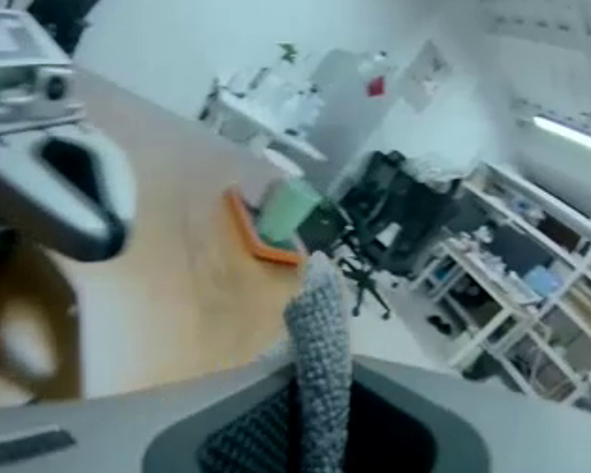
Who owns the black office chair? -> The photo can't tell me that.
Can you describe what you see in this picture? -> A tilted, blurry view from my gripper shows a wooden table with a green object and an orange tray, with a black office chair, white shelves and a cluttered desk in the room behind.
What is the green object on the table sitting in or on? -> An orange tray
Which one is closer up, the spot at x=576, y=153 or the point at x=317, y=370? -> Closer: the point at x=317, y=370
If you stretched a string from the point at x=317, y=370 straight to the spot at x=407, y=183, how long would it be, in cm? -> 186 centimetres or so.
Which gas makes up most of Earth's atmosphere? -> Nitrogen
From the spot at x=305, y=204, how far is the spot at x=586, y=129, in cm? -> About 386 centimetres apart.
